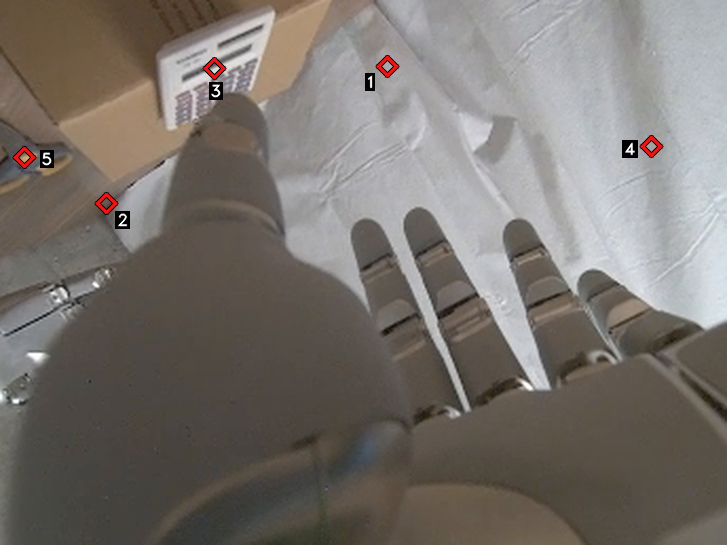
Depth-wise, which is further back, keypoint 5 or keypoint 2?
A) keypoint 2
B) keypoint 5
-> A)
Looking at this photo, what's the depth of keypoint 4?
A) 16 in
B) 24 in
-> B)
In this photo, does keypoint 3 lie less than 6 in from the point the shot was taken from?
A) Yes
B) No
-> B)
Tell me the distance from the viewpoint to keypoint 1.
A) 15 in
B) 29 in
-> B)
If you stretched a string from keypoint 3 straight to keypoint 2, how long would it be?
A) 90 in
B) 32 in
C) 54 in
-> B)
